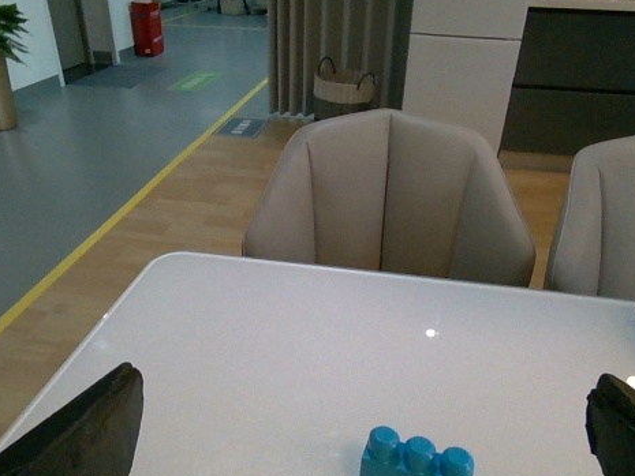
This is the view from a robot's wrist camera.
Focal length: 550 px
Give me the range from the camera to point (619, 367). (in inches)
=> 25.7
Need depth of point (626, 227) from the camera. (in inches)
=> 32.7
Report the depth value at point (280, 349). (in inches)
=> 26.1
camera to point (440, 343) distance pls
(in inches)
=> 27.2
